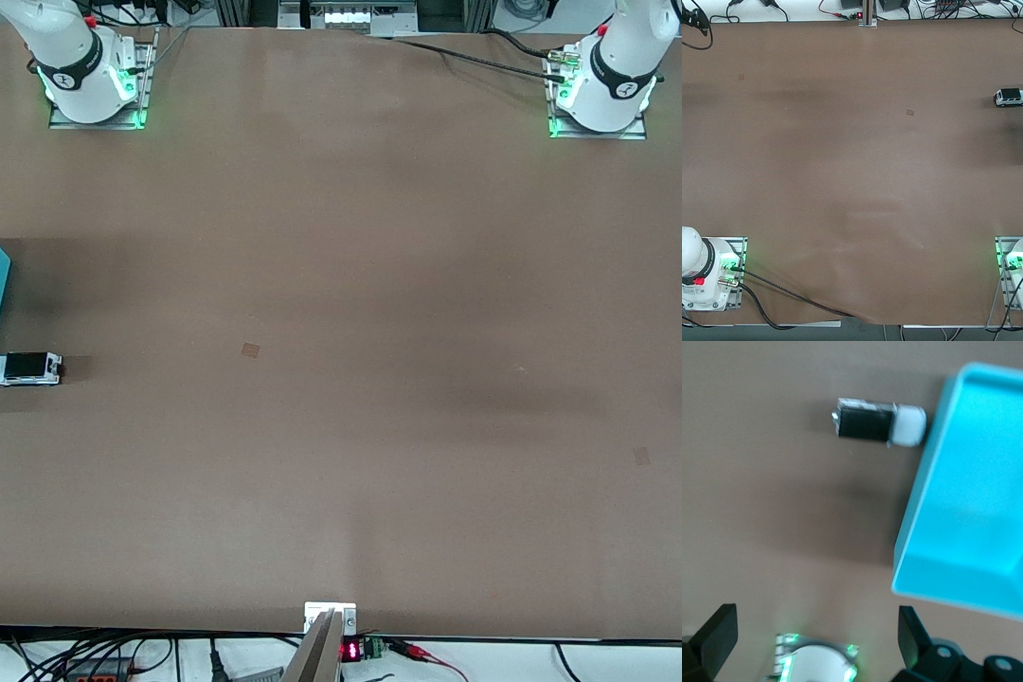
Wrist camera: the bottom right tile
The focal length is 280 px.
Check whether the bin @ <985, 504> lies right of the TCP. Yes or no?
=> Yes.
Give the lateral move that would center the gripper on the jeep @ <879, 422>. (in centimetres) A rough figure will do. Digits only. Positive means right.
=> 7
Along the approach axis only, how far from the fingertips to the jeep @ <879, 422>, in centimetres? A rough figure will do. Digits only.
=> 23
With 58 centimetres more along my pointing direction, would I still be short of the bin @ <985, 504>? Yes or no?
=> No.
